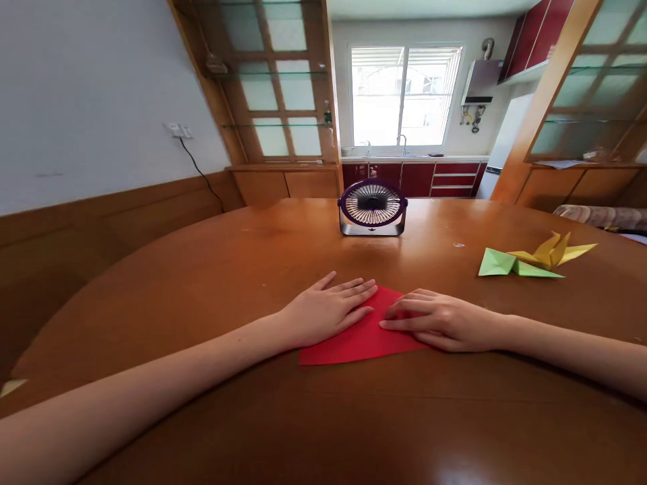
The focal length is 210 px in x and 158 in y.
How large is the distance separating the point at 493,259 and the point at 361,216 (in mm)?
308

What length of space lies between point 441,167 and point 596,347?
3459 mm

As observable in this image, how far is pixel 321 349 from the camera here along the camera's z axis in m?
0.245

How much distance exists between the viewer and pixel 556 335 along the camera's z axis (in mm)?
173

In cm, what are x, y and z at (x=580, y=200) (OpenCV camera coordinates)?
(201.3, -44.0, 133.9)

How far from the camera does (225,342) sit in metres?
0.231

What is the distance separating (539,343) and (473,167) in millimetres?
3394

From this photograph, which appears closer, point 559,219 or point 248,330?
point 248,330

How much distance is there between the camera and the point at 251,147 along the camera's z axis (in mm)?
1975

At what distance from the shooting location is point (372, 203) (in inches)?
19.79

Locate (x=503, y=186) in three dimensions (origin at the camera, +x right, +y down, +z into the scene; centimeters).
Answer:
(149.7, -62.1, 154.3)

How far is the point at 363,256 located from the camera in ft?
1.449

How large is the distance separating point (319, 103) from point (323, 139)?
0.934ft

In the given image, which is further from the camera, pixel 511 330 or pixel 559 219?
pixel 559 219

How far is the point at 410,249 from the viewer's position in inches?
17.67

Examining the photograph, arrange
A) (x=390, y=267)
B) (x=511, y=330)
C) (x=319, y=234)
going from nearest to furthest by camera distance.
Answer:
(x=511, y=330), (x=390, y=267), (x=319, y=234)

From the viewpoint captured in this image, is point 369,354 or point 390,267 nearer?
point 369,354

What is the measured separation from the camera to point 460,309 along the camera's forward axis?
0.714ft

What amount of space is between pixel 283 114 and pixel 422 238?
1930 millimetres

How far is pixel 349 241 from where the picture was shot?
0.514 meters

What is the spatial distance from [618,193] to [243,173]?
115.68 inches

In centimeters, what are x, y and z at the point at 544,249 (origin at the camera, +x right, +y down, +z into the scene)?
(39.6, 1.7, 31.8)

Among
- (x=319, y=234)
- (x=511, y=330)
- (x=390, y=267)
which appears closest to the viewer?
(x=511, y=330)
